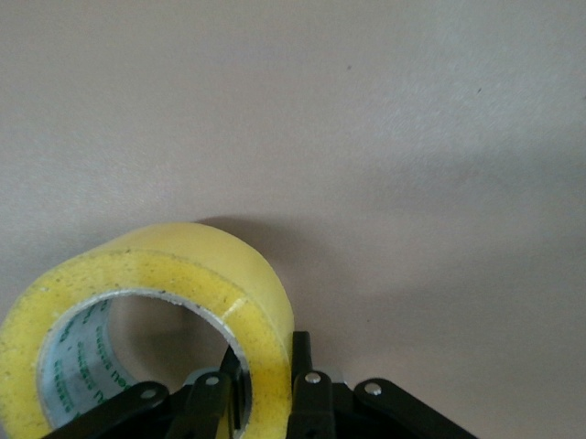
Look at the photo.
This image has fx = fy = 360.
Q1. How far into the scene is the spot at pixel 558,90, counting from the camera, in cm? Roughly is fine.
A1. Close to 18 cm.

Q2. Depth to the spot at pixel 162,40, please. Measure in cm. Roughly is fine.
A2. I'd estimate 18 cm.

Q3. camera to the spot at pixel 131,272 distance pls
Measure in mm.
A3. I'd estimate 114 mm.

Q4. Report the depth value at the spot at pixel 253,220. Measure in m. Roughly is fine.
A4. The spot at pixel 253,220 sits about 0.19 m away.

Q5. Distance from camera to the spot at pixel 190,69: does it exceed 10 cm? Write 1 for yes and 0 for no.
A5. 1

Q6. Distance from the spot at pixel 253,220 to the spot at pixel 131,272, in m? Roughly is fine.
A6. Looks like 0.08 m.

